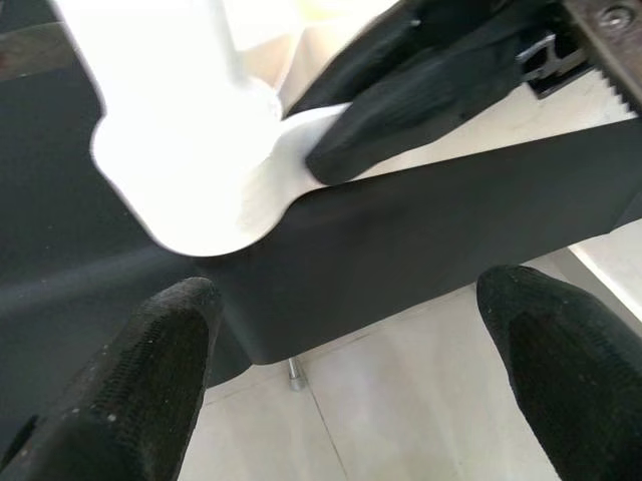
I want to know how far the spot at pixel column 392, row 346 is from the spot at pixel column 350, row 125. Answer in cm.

Straight line: 79.7 centimeters.

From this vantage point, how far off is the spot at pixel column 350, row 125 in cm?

That's 11.0 centimeters.

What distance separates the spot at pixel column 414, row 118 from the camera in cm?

I'd estimate 10.6 centimeters.

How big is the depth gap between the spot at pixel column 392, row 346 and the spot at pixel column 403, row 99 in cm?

About 75.1 centimeters further away.

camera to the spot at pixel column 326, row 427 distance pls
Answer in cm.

Maybe 77.0 centimeters.

